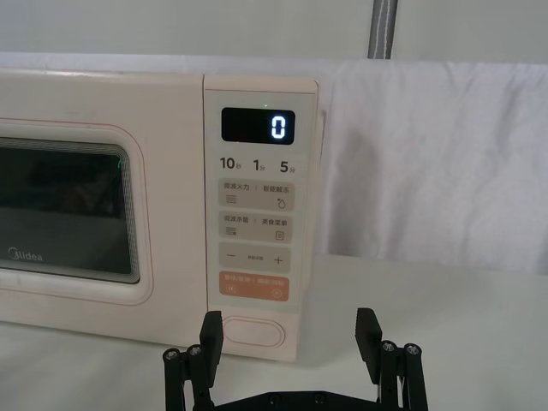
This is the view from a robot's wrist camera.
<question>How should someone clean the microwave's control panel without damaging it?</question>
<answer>Wipe gently with a soft, slightly damp cloth</answer>
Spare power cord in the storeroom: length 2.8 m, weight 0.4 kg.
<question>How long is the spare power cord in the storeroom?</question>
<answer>2.8 m</answer>
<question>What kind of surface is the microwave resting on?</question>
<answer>It is resting on a plain, smooth white surface.</answer>
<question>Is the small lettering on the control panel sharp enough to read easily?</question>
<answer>No, most of the small lettering is too blurry to read easily.</answer>
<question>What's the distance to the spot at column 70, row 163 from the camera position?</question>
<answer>~10.5 inches</answer>
